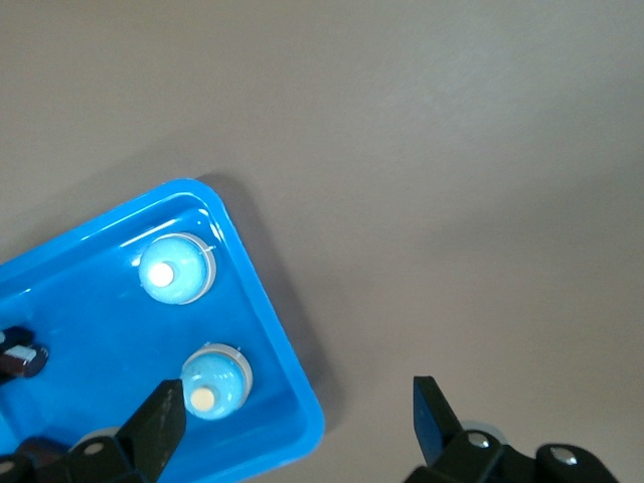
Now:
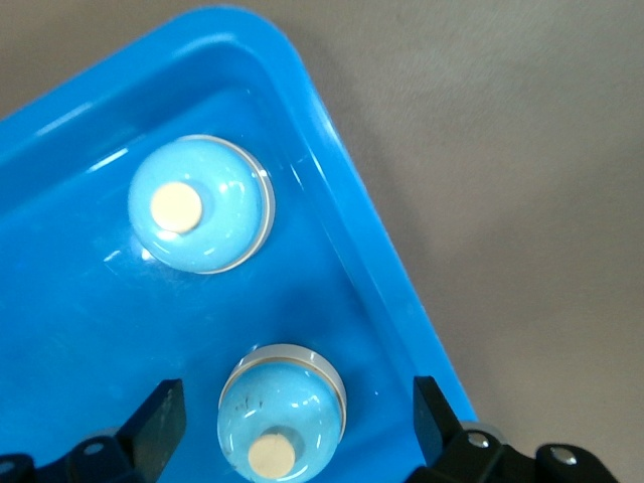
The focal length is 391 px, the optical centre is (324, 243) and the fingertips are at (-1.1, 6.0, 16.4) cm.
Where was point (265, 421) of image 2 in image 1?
[201, 381]
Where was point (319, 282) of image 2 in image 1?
[238, 310]
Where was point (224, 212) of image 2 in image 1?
[185, 274]
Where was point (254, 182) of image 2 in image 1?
[201, 257]
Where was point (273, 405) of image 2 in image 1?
[206, 374]
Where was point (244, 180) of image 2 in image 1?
[195, 257]
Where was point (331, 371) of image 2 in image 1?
[243, 360]
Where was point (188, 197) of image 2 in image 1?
[166, 270]
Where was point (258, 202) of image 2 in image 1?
[203, 267]
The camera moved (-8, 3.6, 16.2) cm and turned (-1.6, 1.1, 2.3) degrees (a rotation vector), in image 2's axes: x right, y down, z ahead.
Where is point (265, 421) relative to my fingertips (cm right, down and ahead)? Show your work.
Match in image 1: (201, 381)
Lens distortion: small
Without the rotation = (201, 381) rotated by (1.6, -1.1, -2.3) degrees = (199, 375)
Parallax in x = 199 - 265 = -66 px
Pixels from centre = 199 - 324 = -125 px
Depth = (focal length * move right - pixels from centre * move ahead) / parallax = (391 * (-8) - (-125) * 16.2) / (-66) = (-3128 - (-2025)) / (-66) = -1103 / (-66) = 16.7 cm
Right of the camera = (x - centre x) * depth / focal length = (265 - 324) * 16.7 / 391 = -2.5 cm
Down from the camera = (y - centre y) * depth / focal length = (421 - 243) * 16.7 / 391 = 7.6 cm
Offset = (right, down, depth) - fingertips = (-2.5, 7.6, 16.7) - (-1.1, 6.0, 16.4) = (-1.4, 1.6, 0.3) cm
Is that point where the fingertips would close? maybe
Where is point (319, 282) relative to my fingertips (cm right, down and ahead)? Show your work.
Match in image 1: (238, 310)
Lens distortion: small
Without the rotation = (238, 310) rotated by (1.6, -1.1, -2.3) degrees = (233, 303)
Parallax in x = 233 - 319 = -86 px
Pixels from centre = 233 - 324 = -91 px
Depth = (focal length * move right - pixels from centre * move ahead) / parallax = (391 * (-8) - (-91) * 16.2) / (-86) = (-3128 - (-1474.2)) / (-86) = -1653.8 / (-86) = 19.2 cm
Right of the camera = (x - centre x) * depth / focal length = (319 - 324) * 19.2 / 391 = -0.2 cm
Down from the camera = (y - centre y) * depth / focal length = (282 - 243) * 19.2 / 391 = 1.9 cm
Offset = (right, down, depth) - fingertips = (-0.2, 1.9, 19.2) - (-1.1, 6.0, 16.4) = (0.9, -4.1, 2.8) cm
Is that point where the fingertips would close? no
